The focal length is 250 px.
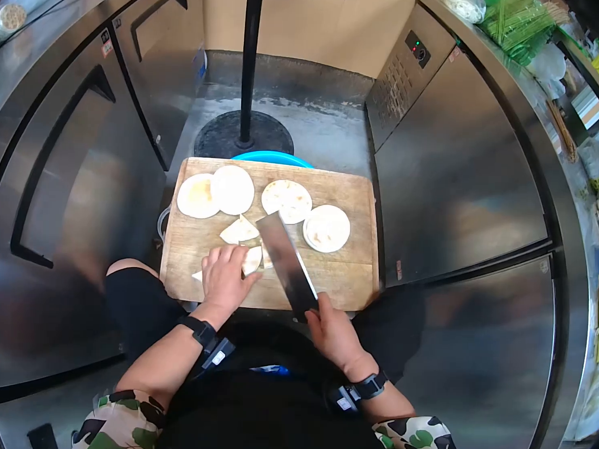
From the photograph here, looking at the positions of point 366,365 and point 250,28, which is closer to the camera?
point 366,365

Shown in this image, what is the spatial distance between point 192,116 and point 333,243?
935 mm

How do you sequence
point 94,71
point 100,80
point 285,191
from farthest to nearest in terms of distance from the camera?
1. point 285,191
2. point 100,80
3. point 94,71

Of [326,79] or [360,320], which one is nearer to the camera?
[360,320]

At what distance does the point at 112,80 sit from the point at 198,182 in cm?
28.7

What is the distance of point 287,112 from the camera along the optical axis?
1.148 metres

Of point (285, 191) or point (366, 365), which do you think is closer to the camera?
point (366, 365)

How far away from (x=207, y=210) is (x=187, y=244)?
8.4 cm

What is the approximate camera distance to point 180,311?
0.431 metres

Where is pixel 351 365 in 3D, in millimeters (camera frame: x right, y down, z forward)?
(81, 209, 322)

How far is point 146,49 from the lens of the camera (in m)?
0.365

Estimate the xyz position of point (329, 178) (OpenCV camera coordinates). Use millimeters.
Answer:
(75, -116, 614)

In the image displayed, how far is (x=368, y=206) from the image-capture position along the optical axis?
623 millimetres

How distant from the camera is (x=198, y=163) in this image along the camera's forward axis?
0.548m

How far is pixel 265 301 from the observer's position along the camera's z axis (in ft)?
1.594

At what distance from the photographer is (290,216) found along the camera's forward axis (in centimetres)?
53.4

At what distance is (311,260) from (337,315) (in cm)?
19.1

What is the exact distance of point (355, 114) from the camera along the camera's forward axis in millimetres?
1269

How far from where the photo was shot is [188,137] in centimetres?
96.6

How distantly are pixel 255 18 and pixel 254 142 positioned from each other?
558mm

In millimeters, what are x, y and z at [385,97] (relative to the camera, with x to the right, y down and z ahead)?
(388, -557, 942)

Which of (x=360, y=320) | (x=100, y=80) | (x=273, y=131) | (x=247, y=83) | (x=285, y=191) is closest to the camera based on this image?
(x=100, y=80)

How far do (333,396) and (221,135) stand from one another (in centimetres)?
99.6
